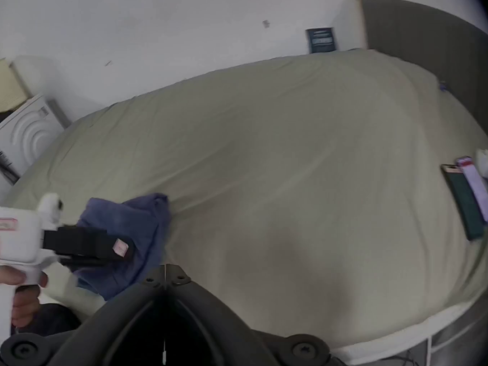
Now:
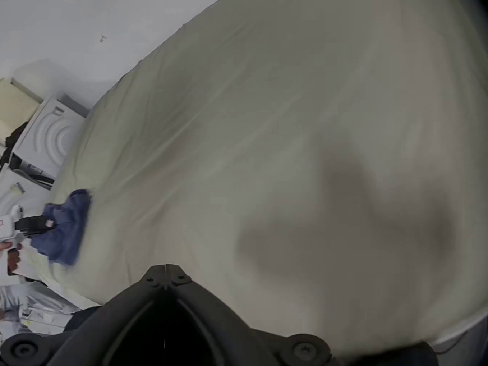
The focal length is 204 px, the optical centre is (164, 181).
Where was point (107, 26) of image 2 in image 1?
[119, 53]
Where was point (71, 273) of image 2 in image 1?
hidden
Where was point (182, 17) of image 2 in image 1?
[185, 70]
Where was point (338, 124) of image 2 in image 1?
[280, 201]
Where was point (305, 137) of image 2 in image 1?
[256, 205]
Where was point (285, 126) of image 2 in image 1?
[244, 195]
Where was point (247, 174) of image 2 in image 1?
[211, 220]
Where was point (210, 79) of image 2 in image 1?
[198, 142]
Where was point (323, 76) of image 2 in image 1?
[280, 166]
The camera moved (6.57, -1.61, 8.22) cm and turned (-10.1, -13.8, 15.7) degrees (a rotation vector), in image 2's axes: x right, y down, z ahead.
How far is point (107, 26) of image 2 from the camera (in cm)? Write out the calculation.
Match in image 1: (119, 53)
Lens distortion: too large to triangulate
Depth ~ 94.4 cm
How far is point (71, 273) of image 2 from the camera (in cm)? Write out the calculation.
Match in image 1: hidden, so can't triangulate
Depth ~ 45.3 cm
